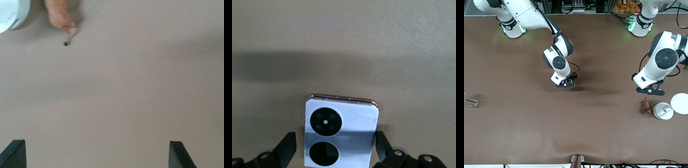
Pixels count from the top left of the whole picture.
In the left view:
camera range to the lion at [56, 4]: 0.328 m
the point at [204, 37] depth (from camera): 0.356 m
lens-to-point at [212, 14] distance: 0.341 m
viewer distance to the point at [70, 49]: 0.406 m
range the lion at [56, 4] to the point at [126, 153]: 0.298 m
